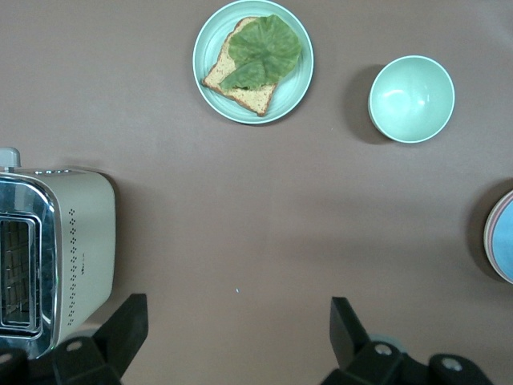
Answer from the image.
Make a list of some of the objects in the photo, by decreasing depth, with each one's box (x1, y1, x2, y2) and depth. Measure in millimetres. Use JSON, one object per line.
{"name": "mint green plate", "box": [192, 0, 314, 124], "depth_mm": 530}
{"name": "mint green bowl", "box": [369, 55, 454, 143], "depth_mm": 529}
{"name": "bread slice", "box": [202, 17, 277, 116], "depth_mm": 519}
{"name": "green lettuce leaf", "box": [220, 14, 301, 90], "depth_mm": 504}
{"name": "white toaster", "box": [0, 148, 115, 359], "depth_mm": 396}

